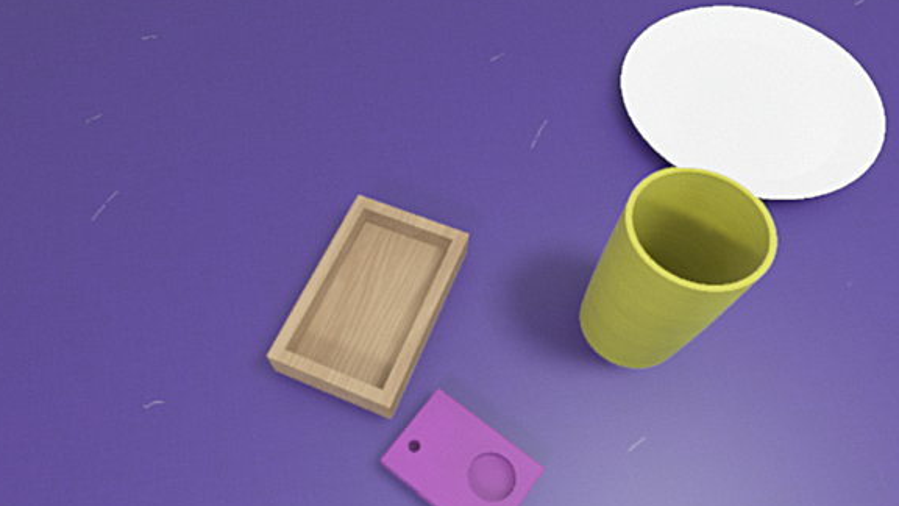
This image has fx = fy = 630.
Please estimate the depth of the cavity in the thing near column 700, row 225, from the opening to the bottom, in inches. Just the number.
4

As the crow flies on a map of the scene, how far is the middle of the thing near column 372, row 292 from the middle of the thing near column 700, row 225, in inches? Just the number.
6

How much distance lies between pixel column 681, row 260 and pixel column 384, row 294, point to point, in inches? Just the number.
6

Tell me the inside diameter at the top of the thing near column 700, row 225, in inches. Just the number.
2

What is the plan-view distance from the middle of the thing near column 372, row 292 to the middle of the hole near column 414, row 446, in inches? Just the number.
3

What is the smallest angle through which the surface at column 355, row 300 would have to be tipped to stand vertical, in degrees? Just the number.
90

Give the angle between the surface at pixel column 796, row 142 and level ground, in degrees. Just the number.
0

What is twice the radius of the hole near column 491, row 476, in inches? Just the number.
1

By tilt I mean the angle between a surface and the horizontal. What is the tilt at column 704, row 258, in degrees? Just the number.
89

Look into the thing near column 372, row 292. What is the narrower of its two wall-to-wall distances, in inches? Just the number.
2

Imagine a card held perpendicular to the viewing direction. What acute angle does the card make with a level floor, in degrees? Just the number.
30

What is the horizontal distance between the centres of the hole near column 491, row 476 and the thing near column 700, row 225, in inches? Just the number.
5

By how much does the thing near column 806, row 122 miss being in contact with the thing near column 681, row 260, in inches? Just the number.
3

